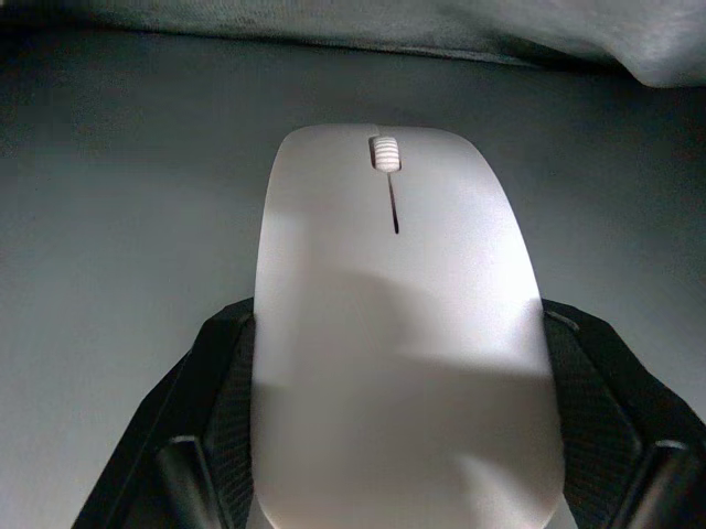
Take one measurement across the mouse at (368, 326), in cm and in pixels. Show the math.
Actual size: about 5.5 cm
Edges: (257, 326), (542, 326)
Size in pixels = 542 - 257 = 285 px
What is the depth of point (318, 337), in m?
0.08
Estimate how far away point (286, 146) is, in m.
0.12
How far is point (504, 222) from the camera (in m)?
0.10
